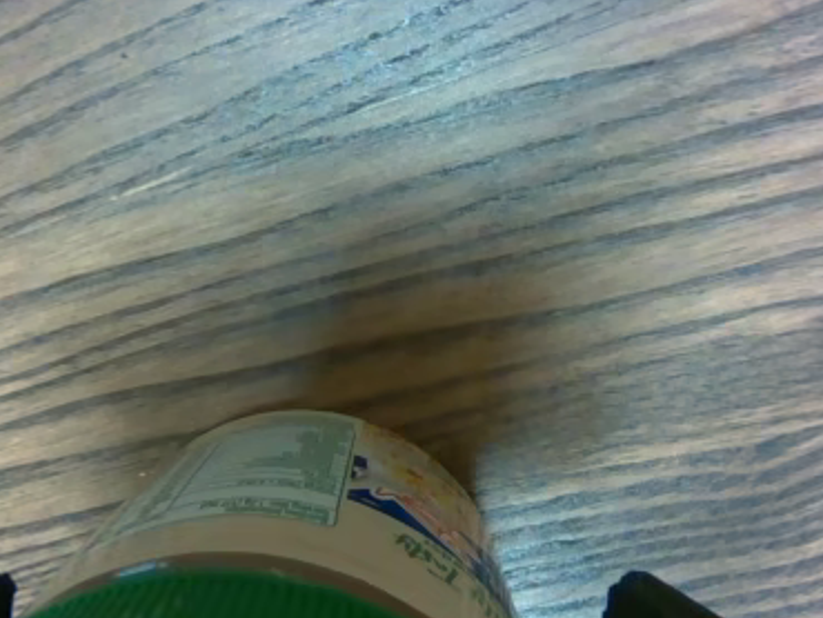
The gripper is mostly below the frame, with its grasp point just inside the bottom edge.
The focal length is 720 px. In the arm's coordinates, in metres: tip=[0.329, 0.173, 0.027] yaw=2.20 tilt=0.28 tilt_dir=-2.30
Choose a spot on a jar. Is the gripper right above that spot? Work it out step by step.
Jar: pixel (268, 490)
Spot straight below the gripper: (339, 505)
Error right in the picture ≈ -0.007 m
Error up in the picture ≈ 0.018 m
Picture right, in the arm's axes = (cos(yaw), sin(yaw)) = (cos(2.20), sin(2.20)) = (-0.589, 0.808)
Picture up, in the arm's axes = (-sin(yaw), cos(yaw)) = (-0.808, -0.589)
Move = error right * picture right + error up * picture up = -0.007 * (-0.589, 0.808) + 0.018 * (-0.808, -0.589) = (-0.010, -0.016) m
Goal = tip + move = (0.329, 0.173) + (-0.010, -0.016) = (0.319, 0.157) m
Distance to move = sqrt((-0.010)^2 + (-0.016)^2) = 0.019 m
Lined up (within 0.02 m)? 0.019 < 0.02, so yes
